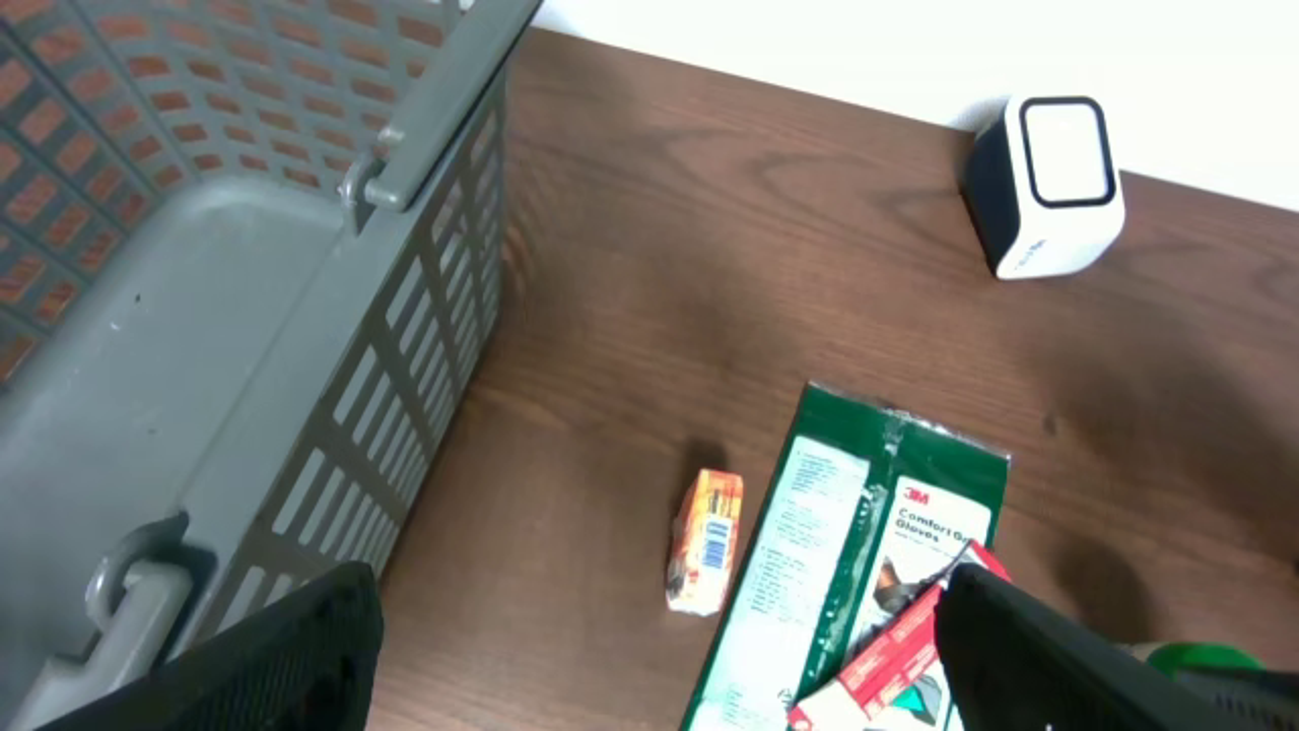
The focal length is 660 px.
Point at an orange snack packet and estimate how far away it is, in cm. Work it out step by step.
Location: (705, 526)
Edge pixels: (694, 611), (713, 473)
Apparent size = sqrt((713 - 694)**2 + (611 - 473)**2) = 139 px
Actual size ~ 7.6 cm
Distance from the camera = focal length * actual size / apparent size = 660 * 7.6 / 139 = 36.1 cm
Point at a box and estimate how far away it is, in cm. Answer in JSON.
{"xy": [877, 470], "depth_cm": 42.4}
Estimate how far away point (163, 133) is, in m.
0.40
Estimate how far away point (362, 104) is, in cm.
35.8
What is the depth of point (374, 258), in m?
0.17
